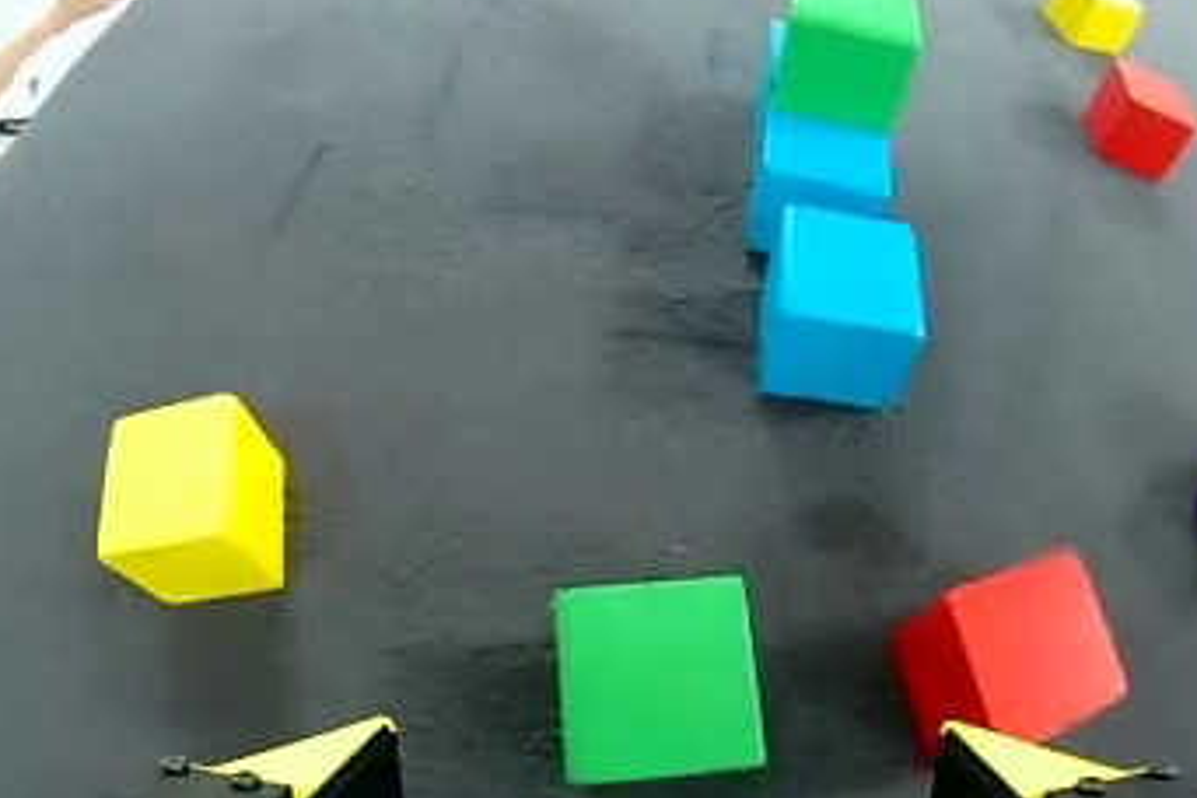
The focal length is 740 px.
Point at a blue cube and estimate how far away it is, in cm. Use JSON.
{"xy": [845, 292], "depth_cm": 14.2}
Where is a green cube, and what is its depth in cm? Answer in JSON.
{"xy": [656, 656], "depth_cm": 11.1}
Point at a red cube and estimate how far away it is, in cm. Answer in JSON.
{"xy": [1006, 656], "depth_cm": 11.2}
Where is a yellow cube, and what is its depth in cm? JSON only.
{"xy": [1093, 8], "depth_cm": 23.4}
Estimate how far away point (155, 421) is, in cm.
12.1
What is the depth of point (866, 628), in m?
0.144
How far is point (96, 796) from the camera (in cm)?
11.3
